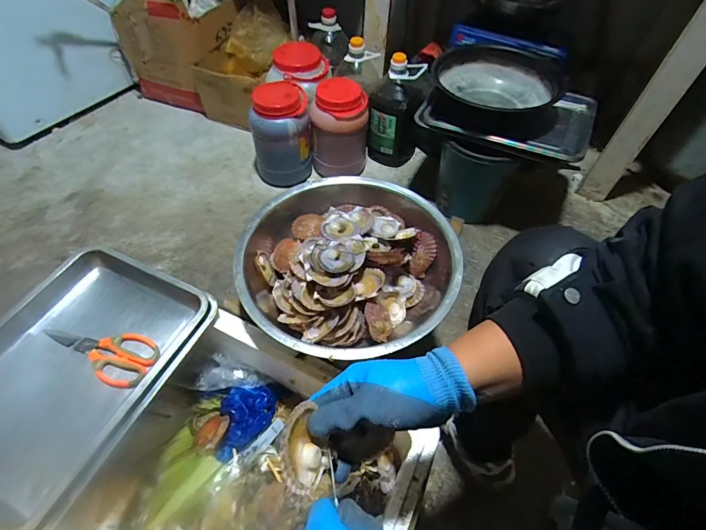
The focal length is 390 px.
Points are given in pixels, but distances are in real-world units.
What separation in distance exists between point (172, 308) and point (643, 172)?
4.721ft

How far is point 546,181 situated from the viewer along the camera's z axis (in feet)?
4.308

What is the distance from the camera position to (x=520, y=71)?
1065mm

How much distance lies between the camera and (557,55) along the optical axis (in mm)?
1074

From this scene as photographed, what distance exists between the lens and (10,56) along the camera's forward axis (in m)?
1.273

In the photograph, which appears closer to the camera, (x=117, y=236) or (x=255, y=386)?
(x=255, y=386)

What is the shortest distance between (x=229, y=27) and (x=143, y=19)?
12.39 inches

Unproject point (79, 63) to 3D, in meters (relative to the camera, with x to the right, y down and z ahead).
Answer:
(-1.011, -0.744, 1.435)

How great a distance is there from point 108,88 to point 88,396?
4.775ft

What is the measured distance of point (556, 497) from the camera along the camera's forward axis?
2.457 ft

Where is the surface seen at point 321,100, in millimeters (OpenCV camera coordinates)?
(-91, -478, 1127)

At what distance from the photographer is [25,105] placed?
1.359 m

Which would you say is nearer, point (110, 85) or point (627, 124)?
point (627, 124)

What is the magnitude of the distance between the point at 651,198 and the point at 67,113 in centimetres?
214.0

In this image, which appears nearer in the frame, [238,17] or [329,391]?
[329,391]

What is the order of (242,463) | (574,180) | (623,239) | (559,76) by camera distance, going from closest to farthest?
(623,239)
(242,463)
(559,76)
(574,180)

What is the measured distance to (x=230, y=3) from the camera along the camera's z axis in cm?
146.4

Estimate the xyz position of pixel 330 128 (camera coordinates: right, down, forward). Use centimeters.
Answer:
(-6.9, -42.0, 119.6)

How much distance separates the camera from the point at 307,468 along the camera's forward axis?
34.5 centimetres

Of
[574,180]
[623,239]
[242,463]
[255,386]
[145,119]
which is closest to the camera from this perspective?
[623,239]

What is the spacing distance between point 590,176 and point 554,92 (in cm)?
39.5

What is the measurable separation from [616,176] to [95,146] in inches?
71.63

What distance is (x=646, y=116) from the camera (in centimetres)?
112.4
